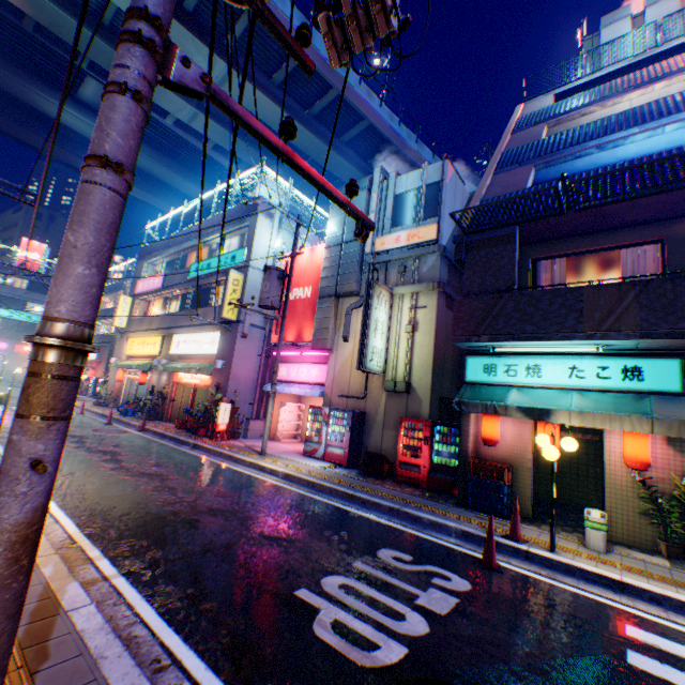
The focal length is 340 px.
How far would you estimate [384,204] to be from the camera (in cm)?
1512

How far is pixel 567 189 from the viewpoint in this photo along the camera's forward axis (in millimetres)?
7523

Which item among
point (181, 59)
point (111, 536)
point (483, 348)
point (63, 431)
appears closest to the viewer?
point (63, 431)

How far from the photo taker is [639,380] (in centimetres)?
734

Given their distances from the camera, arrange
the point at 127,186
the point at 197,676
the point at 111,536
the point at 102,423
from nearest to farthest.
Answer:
the point at 127,186 < the point at 197,676 < the point at 111,536 < the point at 102,423

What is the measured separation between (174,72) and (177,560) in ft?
18.7

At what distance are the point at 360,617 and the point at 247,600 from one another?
1.37m

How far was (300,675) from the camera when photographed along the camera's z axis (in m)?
3.12

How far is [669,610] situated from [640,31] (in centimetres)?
2073

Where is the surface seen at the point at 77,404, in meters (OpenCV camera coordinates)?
(-19.12, 4.44, 24.72)

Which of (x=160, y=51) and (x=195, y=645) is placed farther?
(x=195, y=645)

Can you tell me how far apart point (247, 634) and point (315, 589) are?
1213 mm

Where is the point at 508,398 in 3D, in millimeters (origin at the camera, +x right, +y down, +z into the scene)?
(4074, 1375, 8383)

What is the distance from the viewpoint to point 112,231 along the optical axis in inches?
68.5

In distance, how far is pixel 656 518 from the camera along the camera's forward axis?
7285 mm

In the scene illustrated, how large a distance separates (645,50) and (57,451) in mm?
21053

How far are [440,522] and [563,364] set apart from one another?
15.5 feet

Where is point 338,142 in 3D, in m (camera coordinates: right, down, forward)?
(-0.32, -17.25, 29.59)

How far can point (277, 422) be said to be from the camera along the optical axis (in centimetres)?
1819

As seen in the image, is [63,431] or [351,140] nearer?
[63,431]

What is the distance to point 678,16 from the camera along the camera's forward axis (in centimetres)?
1314

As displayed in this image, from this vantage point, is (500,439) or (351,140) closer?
(500,439)

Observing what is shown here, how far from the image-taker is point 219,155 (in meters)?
33.4
